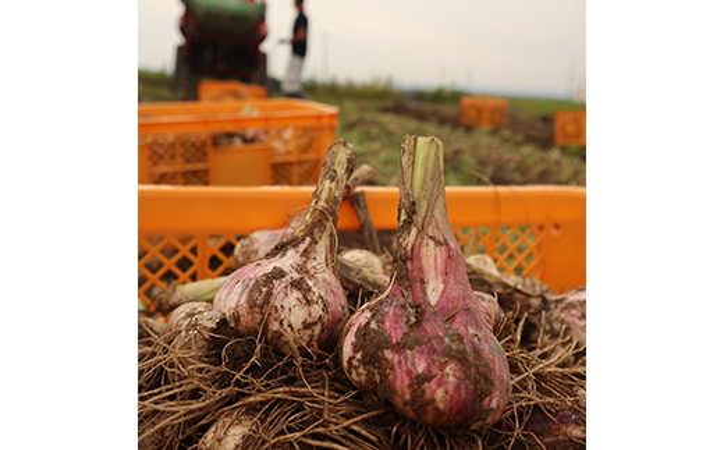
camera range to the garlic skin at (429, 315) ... 384mm.
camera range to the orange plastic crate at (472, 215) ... 572mm.
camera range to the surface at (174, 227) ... 533mm.
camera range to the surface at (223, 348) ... 419mm.
